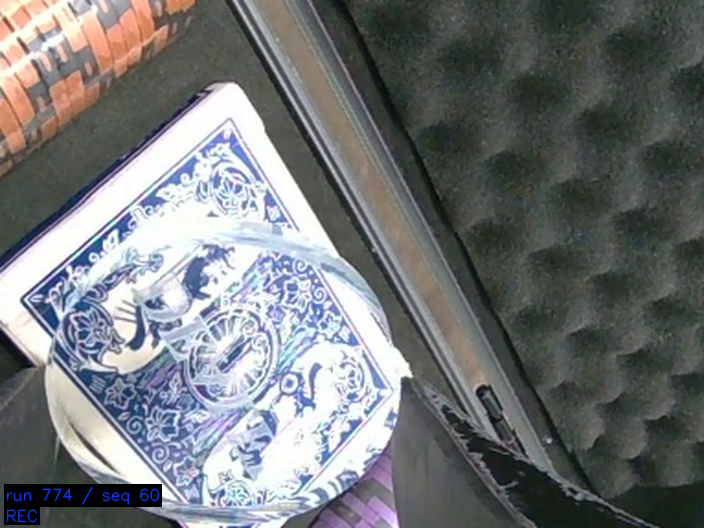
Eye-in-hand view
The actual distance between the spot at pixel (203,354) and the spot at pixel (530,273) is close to 10.2 centimeters.
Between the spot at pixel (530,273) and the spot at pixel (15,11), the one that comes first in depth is the spot at pixel (15,11).
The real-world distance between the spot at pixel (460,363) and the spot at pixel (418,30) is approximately 9.0 centimeters.
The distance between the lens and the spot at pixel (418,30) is 18.4 centimeters.
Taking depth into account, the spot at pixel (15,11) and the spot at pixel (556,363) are 18.2 centimeters apart.
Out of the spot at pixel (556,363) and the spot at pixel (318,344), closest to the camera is the spot at pixel (318,344).
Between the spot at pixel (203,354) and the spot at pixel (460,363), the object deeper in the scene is the spot at pixel (460,363).
